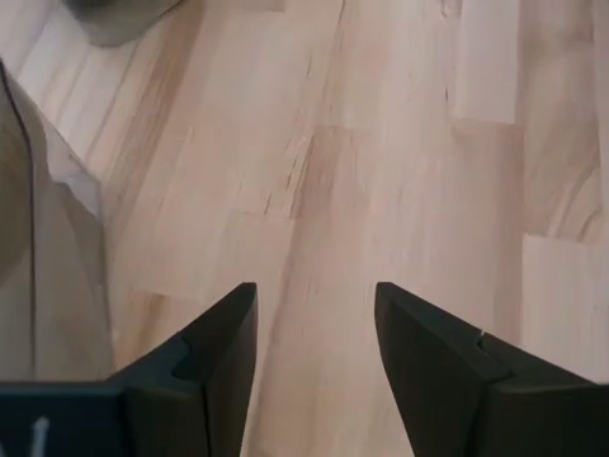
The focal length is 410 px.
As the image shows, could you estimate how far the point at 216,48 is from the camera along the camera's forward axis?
0.33 meters

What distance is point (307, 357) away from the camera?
0.785 feet

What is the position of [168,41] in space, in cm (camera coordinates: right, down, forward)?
(-11.4, -15.6, 33.6)

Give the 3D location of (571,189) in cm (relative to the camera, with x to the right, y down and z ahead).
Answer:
(17.1, -2.5, 27.2)

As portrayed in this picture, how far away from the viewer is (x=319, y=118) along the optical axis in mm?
300

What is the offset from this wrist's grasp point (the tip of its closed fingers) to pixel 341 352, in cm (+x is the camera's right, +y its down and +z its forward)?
(1.8, 5.2, 13.0)

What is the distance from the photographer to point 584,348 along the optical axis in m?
0.24

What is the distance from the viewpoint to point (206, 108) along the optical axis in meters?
0.31

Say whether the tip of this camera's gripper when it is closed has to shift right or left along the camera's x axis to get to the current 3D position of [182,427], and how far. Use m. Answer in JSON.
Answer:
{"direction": "left", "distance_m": 0.019}

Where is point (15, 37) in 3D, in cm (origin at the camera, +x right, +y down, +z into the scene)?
(-25.6, -16.9, 34.8)

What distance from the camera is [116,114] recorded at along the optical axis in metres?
0.31

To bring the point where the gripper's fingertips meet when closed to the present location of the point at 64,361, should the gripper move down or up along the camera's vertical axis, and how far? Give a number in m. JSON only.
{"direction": "down", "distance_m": 0.047}

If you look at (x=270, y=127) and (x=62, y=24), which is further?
(x=62, y=24)

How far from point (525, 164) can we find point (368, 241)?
118mm

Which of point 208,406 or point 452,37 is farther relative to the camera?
point 452,37

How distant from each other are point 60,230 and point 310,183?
155 mm

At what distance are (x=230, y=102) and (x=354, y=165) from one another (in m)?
0.11

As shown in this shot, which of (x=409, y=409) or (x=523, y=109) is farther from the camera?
(x=523, y=109)

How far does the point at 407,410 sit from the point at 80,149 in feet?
0.99

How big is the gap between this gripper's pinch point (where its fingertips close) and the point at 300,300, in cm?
14.4

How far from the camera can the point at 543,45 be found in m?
0.32

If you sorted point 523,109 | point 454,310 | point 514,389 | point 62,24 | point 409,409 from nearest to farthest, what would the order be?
point 514,389 → point 409,409 → point 454,310 → point 523,109 → point 62,24

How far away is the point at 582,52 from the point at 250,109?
24.7cm

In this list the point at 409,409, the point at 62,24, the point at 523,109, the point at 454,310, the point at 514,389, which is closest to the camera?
the point at 514,389

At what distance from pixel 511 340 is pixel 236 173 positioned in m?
0.20

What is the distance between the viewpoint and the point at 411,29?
32.7 cm

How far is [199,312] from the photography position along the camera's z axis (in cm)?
25.1
